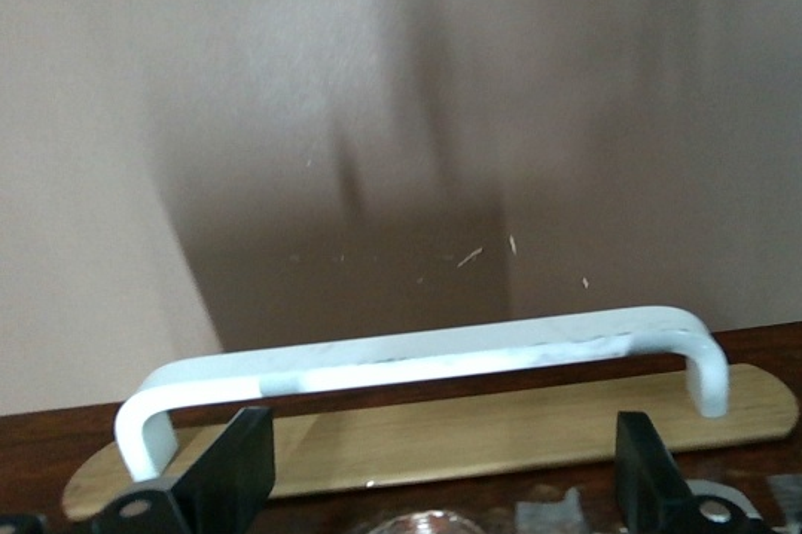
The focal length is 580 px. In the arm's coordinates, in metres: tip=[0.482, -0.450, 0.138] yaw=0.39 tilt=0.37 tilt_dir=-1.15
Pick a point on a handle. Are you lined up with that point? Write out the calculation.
Handle: pixel (433, 357)
Going straight down, the gripper lands at: (454, 203)
Gap right in the image ≈ -0.003 m
Gap up in the image ≈ 0.017 m (as if seen from straight overhead; perspective puts the point's pixel below the landing spot)
Image right, in the arm's axes = (cos(yaw), sin(yaw)) = (cos(0.39), sin(0.39)) = (0.925, 0.380)
Image up, in the arm's axes = (-sin(yaw), cos(yaw)) = (-0.380, 0.925)
Move = gap right × image right + gap up × image up = -0.003 × (0.925, 0.380) + 0.017 × (-0.380, 0.925) = (-0.009, 0.015) m
Goal = tip + move = (0.482, -0.450) + (-0.009, 0.015) = (0.473, -0.435) m
Length of the move = √((-0.009)² + 0.015²) = 0.017 m
Lined up (within 0.02 m)? 0.017 < 0.02, so yes
